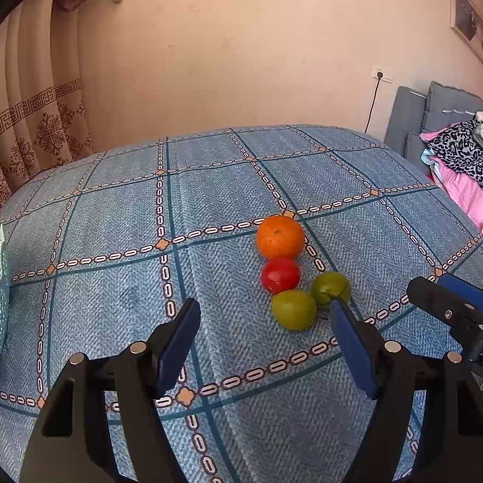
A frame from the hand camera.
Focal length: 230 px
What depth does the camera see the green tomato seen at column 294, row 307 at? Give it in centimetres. 13.9 centimetres
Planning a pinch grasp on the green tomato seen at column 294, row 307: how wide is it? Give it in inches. 1.2 inches
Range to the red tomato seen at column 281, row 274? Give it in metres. 0.157 metres
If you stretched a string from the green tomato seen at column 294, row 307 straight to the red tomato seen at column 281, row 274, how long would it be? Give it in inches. 1.1 inches
